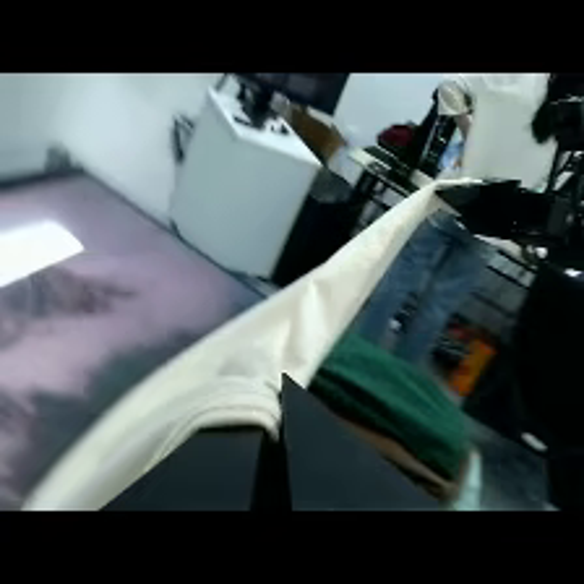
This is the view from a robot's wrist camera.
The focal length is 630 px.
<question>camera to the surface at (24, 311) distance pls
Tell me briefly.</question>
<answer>Along the camera's viewing axis, the surface at (24, 311) is 101.4 centimeters out.</answer>
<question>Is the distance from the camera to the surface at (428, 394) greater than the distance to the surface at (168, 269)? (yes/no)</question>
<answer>no</answer>
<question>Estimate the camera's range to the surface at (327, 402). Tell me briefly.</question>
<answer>The camera sees the surface at (327, 402) at a depth of 104.3 centimeters.</answer>
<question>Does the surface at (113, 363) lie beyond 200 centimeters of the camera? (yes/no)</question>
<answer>no</answer>
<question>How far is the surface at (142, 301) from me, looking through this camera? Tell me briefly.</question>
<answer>Relative to the camera, the surface at (142, 301) sits at a depth of 117.7 centimeters.</answer>
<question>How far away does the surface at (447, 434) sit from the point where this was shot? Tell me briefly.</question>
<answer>The distance from the camera to the surface at (447, 434) is 105.3 centimeters.</answer>
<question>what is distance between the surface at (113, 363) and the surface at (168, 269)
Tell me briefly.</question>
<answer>Between the surface at (113, 363) and the surface at (168, 269), the distance is 34.2 centimeters.</answer>
